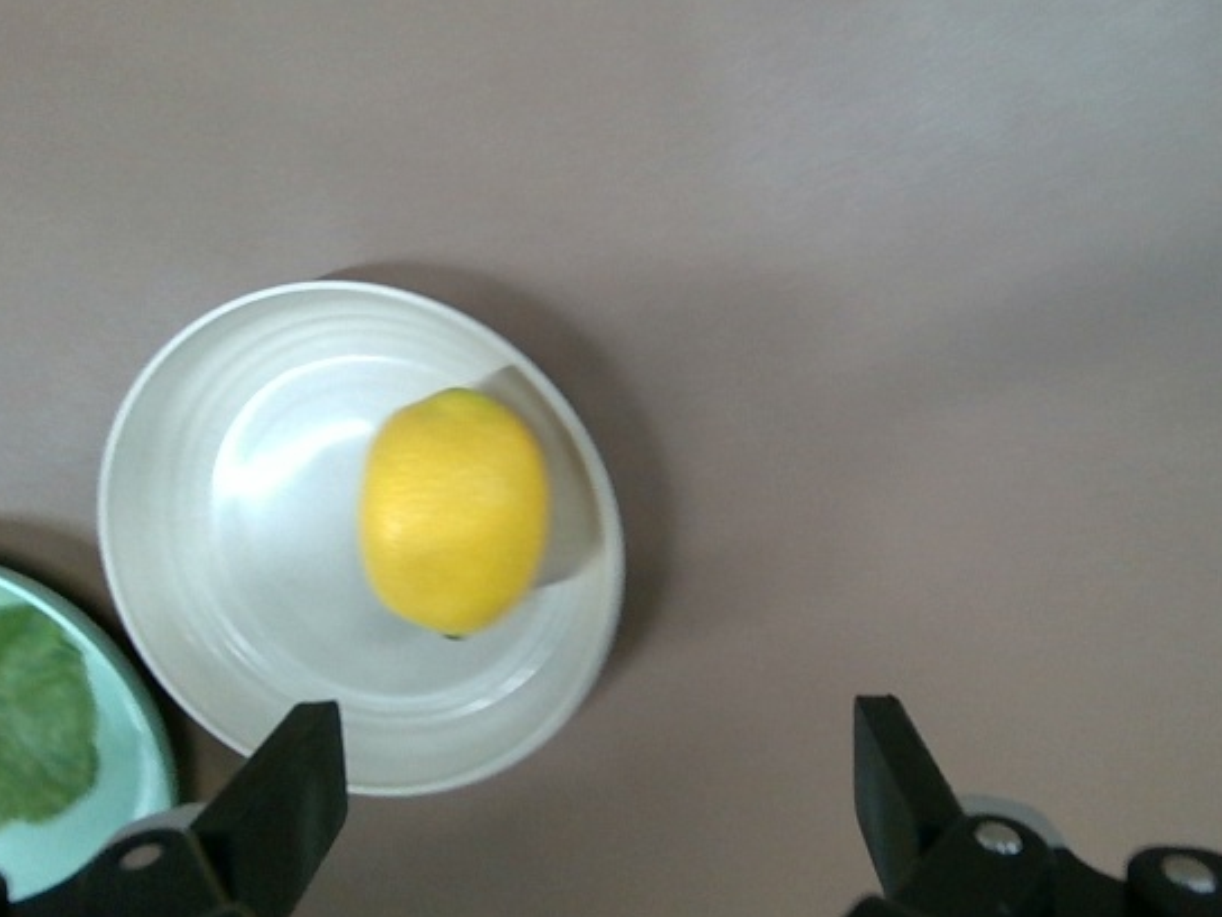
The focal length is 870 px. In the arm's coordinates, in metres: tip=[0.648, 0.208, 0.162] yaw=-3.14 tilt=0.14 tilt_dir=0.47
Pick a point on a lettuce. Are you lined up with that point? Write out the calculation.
Lettuce: pixel (16, 758)
Spot straight below the gripper: (681, 474)
Gap right in the image ≈ -0.275 m
Gap up in the image ≈ -0.123 m
Image right, in the arm's axes = (cos(yaw), sin(yaw)) = (cos(-3.14), sin(-3.14)) = (-1.000, -0.002)
Image up, in the arm's axes = (-sin(yaw), cos(yaw)) = (0.002, -1.000)
Move = gap right × image right + gap up × image up = -0.275 × (-1.000, -0.002) + (-0.123) × (0.002, -1.000) = (0.275, 0.124) m
New position = tip + move = (0.648, 0.208) + (0.275, 0.124) = (0.923, 0.332) m
Distance to move = √(0.275² + 0.124²) = 0.302 m
Lined up (within 0.02 m)? 0.302 ≥ 0.02, so no
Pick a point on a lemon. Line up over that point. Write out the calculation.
Lemon: pixel (456, 474)
Spot straight below the gripper: (681, 474)
Gap right in the image ≈ -0.065 m
Gap up in the image ≈ 0.015 m
Image right, in the arm's axes = (cos(yaw), sin(yaw)) = (cos(-3.14), sin(-3.14)) = (-1.000, -0.002)
Image up, in the arm's axes = (-sin(yaw), cos(yaw)) = (0.002, -1.000)
Move = gap right × image right + gap up × image up = -0.065 × (-1.000, -0.002) + 0.015 × (0.002, -1.000) = (0.065, -0.015) m
New position = tip + move = (0.648, 0.208) + (0.065, -0.015) = (0.713, 0.193) m
Distance to move = √(0.065² + (-0.015)²) = 0.067 m
Lined up to begin with (within 0.02 m)? 0.067 ≥ 0.02, so no
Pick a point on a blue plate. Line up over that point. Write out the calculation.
Blue plate: pixel (36, 855)
Spot straight below the gripper: (681, 474)
Gap right in the image ≈ -0.275 m
Gap up in the image ≈ -0.169 m
Image right, in the arm's axes = (cos(yaw), sin(yaw)) = (cos(-3.14), sin(-3.14)) = (-1.000, -0.002)
Image up, in the arm's axes = (-sin(yaw), cos(yaw)) = (0.002, -1.000)
Move = gap right × image right + gap up × image up = -0.275 × (-1.000, -0.002) + (-0.169) × (0.002, -1.000) = (0.275, 0.170) m
New position = tip + move = (0.648, 0.208) + (0.275, 0.170) = (0.923, 0.378) m
Distance to move = √(0.275² + 0.170²) = 0.323 m
Lined up to begin with (within 0.02 m)? 0.323 ≥ 0.02, so no
